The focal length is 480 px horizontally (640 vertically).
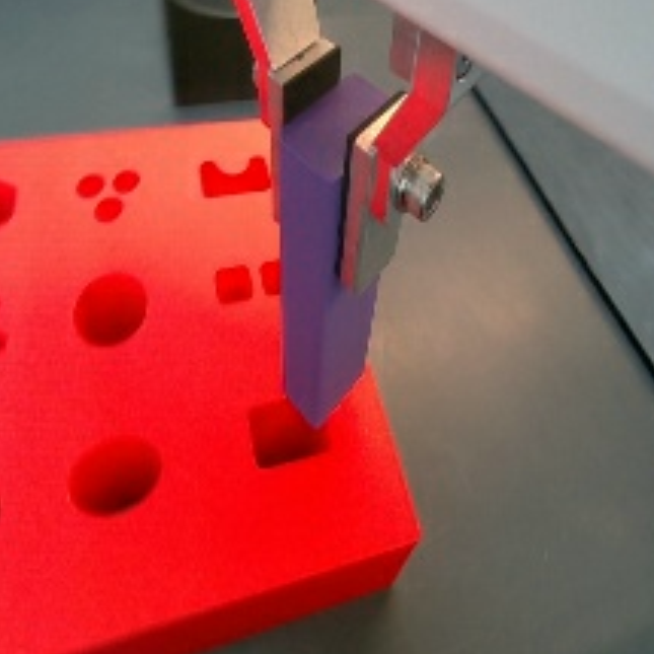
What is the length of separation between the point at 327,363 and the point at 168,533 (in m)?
0.084

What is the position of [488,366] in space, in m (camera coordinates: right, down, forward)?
(0.104, 0.019, 0.314)

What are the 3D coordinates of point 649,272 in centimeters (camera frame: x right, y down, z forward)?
(22.6, -2.9, 34.5)

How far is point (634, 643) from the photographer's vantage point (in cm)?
24.3

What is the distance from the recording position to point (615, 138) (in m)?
0.064

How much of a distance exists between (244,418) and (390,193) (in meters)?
0.130

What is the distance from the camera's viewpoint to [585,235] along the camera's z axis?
376 millimetres

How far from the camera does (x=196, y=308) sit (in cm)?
24.0

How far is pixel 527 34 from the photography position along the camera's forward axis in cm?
6.5

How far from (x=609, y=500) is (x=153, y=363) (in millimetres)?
258

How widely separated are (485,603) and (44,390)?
0.738ft

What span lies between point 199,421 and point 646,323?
0.306m

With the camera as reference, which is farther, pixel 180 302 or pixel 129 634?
pixel 180 302

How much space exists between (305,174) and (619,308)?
1.022 ft

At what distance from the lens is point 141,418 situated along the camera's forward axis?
0.207 metres

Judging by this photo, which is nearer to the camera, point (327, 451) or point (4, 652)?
point (4, 652)

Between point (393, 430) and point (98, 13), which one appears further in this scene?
point (98, 13)

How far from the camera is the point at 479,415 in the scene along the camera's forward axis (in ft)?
0.968

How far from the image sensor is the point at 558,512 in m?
0.272

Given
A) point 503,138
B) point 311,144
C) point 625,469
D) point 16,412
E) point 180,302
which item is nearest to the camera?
point 311,144

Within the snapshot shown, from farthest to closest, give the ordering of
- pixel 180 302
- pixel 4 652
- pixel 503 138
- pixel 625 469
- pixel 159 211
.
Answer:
pixel 503 138 → pixel 625 469 → pixel 159 211 → pixel 180 302 → pixel 4 652

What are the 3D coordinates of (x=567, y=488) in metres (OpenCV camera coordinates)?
(0.138, 0.070, 0.280)

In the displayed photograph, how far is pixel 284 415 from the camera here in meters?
0.230
